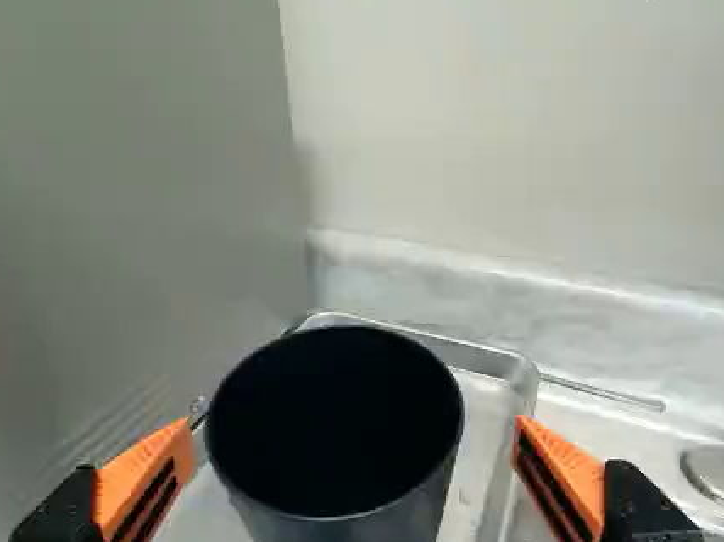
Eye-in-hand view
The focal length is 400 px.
point <304, 434> z distance from camera	18 centimeters
the backsplash at <470, 297> z distance from camera	40 centimeters
point <579, 71> z distance from camera	32 centimeters
point <92, 329> z distance from camera	21 centimeters
